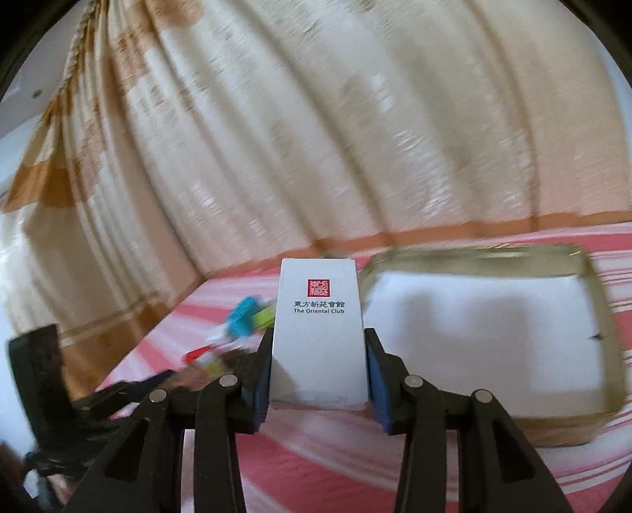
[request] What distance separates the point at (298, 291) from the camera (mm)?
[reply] 121 mm
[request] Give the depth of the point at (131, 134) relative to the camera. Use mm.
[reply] 520 mm
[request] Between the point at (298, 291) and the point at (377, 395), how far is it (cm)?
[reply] 6.2 cm
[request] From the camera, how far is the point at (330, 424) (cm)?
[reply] 19.2 cm
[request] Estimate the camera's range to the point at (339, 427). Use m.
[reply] 0.186 m
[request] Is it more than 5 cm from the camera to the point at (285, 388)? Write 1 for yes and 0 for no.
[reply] 1
